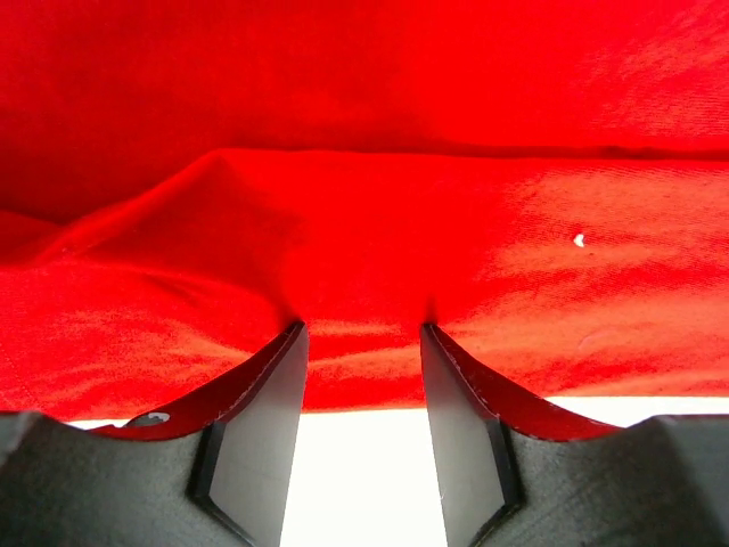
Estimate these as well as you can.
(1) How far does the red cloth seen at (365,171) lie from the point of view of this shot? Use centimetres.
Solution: 10.3
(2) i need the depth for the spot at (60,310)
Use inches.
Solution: 5.5
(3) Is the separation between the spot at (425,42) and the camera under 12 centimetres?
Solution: yes
